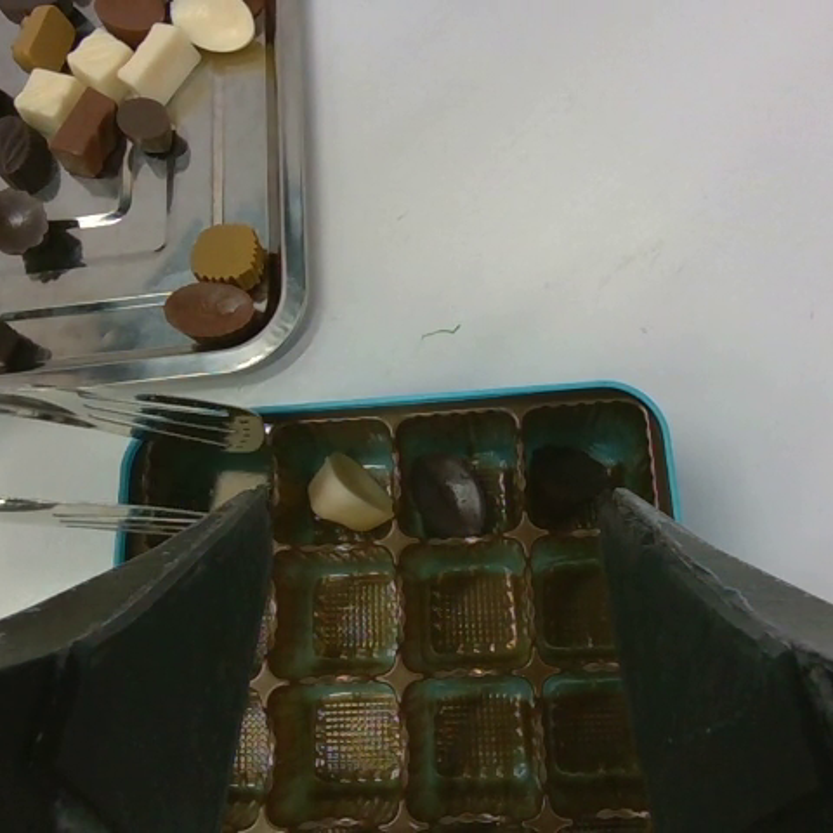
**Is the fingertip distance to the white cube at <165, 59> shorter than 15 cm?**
no

